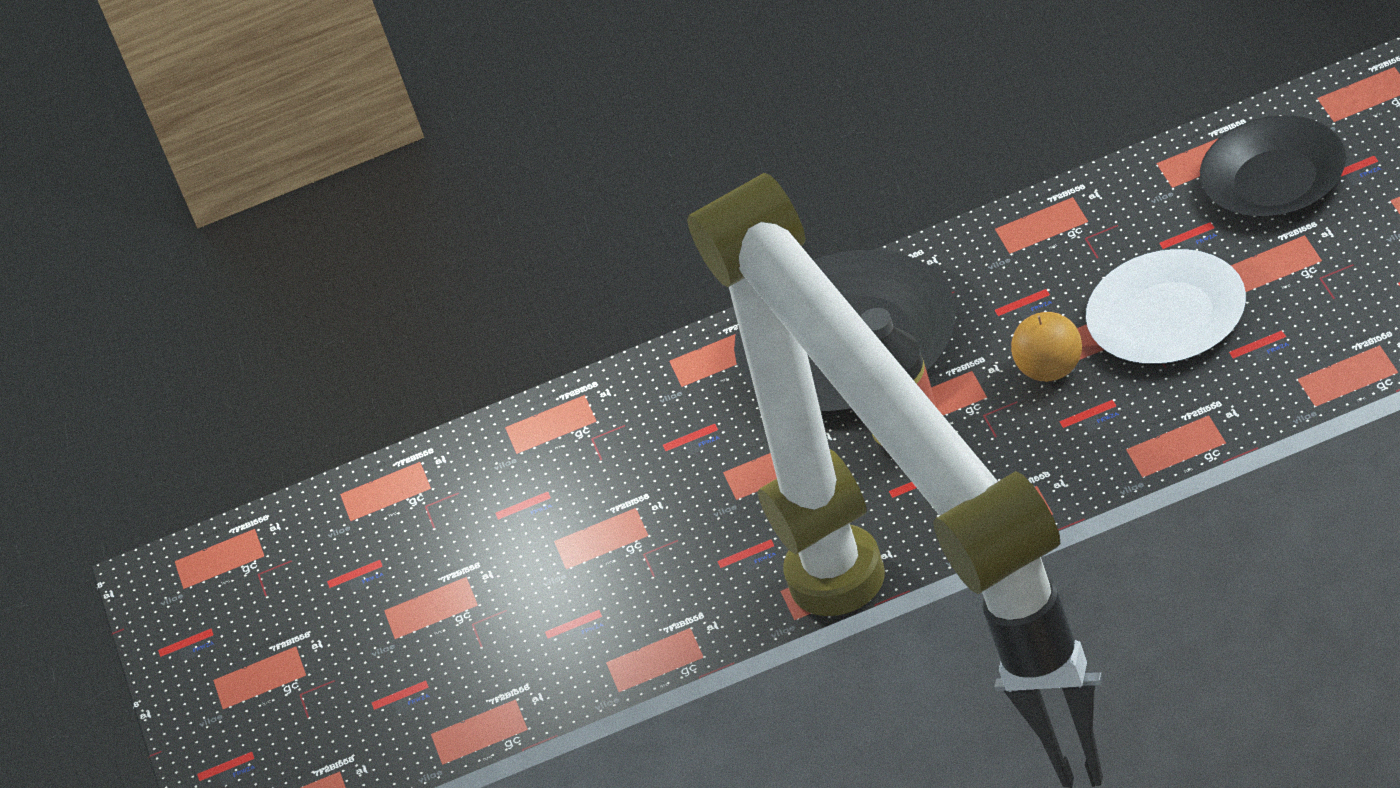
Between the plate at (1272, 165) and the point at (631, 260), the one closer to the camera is the plate at (1272, 165).
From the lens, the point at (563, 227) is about 18.8 feet away.
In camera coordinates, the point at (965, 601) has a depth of 11.9 feet.
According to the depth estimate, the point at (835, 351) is 11.4 feet from the camera.
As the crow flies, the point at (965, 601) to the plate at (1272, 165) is 2.7 feet.
